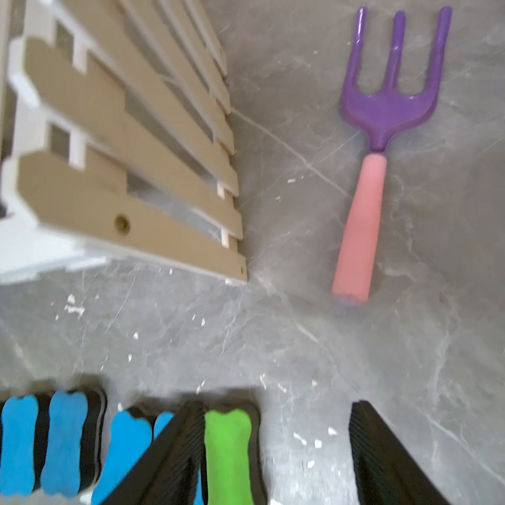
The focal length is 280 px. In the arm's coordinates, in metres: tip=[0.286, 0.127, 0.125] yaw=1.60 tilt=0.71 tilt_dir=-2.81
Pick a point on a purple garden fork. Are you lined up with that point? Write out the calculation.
Purple garden fork: pixel (384, 114)
Spot straight below the gripper: (313, 364)
Offset right in the image ≈ 0.058 m
Offset up in the image ≈ 0.174 m
Image right, in the arm's axes = (cos(yaw), sin(yaw)) = (cos(1.60), sin(1.60)) = (-0.029, 1.000)
Image up, in the arm's axes = (-sin(yaw), cos(yaw)) = (-1.000, -0.029)
Move = offset right * image right + offset up * image up = 0.058 * (-0.029, 1.000) + 0.174 * (-1.000, -0.029) = (-0.176, 0.053) m
New position = tip + move = (0.286, 0.127) + (-0.176, 0.053) = (0.110, 0.180) m
Distance to move = sqrt((-0.176)^2 + 0.053^2) = 0.184 m
Lined up (within 0.02 m)? 0.184 >= 0.02, so no
